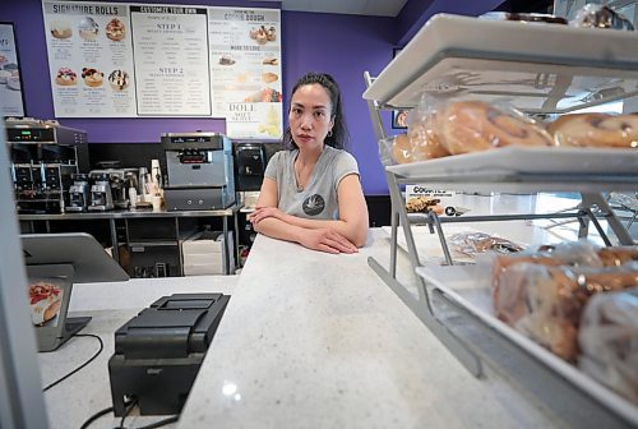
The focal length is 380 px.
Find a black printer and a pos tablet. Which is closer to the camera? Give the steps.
Black printer: at (163, 351), depth ≈ 57.5 cm
Pos tablet: at (60, 280), depth ≈ 75.3 cm
Compare the depths: 57.5 < 75.3
Closer: black printer
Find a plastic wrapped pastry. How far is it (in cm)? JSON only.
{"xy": [486, 128], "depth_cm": 45.6}
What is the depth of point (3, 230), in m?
0.326
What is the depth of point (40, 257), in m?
0.748
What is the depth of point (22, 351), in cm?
32.6
